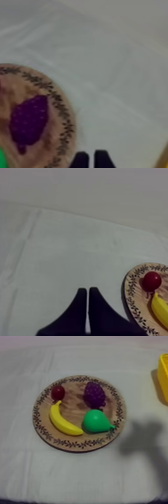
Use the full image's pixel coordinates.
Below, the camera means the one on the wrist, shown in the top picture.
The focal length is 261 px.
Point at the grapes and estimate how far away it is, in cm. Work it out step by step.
Location: (29, 121)
Endpoints: (28, 98), (28, 145)
Apparent size = 145 − 98 = 47 px
Real size ≈ 8.5 cm
Distance = focal length × real size ÷ apparent size = 261 × 8.5 ÷ 47 = 47.2 cm
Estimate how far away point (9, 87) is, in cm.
51.7
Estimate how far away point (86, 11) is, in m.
0.682
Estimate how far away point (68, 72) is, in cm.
57.0
